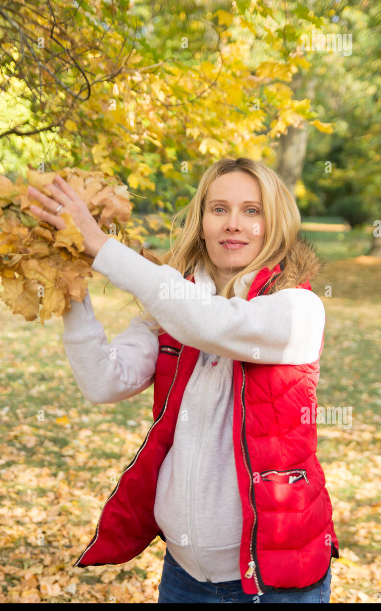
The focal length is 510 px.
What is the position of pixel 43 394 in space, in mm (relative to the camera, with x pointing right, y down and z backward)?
(-1858, 1121, -6432)

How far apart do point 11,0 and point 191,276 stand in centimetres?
205

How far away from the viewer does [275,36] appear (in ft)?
10.0

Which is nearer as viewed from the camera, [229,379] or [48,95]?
[229,379]

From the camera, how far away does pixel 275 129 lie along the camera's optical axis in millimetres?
3590

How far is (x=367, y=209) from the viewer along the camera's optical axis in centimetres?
2701

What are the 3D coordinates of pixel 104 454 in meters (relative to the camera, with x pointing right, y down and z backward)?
(-0.85, 1.48, -5.05)

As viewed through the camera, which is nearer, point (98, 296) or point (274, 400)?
point (274, 400)

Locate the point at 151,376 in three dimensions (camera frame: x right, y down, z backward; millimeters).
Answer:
(-151, 277, -1977)

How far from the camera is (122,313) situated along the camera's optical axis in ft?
37.7

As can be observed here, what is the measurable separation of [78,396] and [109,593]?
345 cm

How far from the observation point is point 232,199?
191 cm

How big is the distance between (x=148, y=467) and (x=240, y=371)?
49 centimetres

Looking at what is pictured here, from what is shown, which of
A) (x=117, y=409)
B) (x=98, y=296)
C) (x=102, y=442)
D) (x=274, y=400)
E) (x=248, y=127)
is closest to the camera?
(x=274, y=400)

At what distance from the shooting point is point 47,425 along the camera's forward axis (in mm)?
5564

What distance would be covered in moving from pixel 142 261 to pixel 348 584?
313 cm

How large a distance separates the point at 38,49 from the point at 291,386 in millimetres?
2686

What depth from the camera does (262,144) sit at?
450cm

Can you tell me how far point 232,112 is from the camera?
329 cm

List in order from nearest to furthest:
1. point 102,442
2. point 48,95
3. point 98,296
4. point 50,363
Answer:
point 48,95
point 102,442
point 50,363
point 98,296

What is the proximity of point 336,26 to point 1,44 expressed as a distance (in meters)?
9.62

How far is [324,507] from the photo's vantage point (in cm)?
172

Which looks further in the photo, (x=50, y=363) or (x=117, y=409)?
(x=50, y=363)
